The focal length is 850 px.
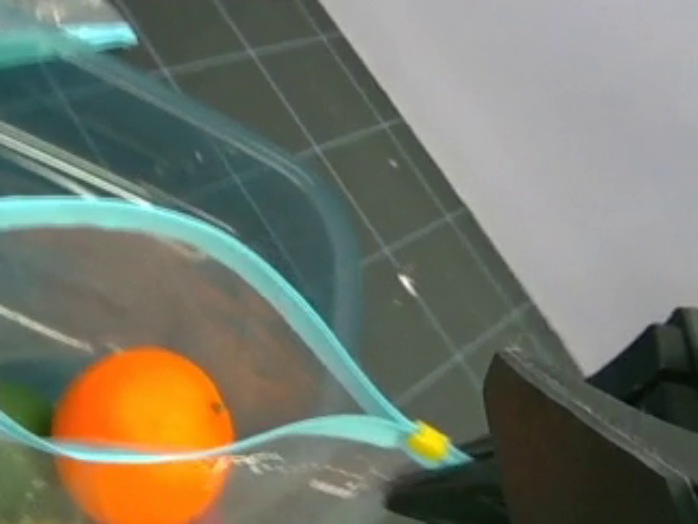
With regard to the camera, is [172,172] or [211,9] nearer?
[172,172]

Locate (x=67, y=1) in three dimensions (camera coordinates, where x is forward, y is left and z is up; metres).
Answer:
(0.631, 0.217, 0.201)

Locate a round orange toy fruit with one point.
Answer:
[140, 434]

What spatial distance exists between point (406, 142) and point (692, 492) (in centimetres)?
76.4

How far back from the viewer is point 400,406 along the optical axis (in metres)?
0.659

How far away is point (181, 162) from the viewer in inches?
25.30

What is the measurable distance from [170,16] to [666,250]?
1.618ft

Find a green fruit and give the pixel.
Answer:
(11,473)

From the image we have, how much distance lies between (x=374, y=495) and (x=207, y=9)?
54.6 cm

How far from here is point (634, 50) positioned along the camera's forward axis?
0.760 meters

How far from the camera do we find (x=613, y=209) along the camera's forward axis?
817 millimetres

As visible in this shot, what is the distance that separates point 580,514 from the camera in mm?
112

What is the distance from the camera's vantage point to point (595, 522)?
0.352 feet

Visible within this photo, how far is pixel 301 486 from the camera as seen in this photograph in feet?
1.041

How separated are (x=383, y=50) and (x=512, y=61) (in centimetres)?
14.1

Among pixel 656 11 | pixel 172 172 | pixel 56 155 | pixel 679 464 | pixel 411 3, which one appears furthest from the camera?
pixel 411 3

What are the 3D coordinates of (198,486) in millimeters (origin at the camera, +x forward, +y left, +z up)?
(299, 54, -81)

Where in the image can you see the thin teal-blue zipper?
(123,213)

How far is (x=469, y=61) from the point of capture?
852 mm

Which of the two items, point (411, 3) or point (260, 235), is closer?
point (260, 235)
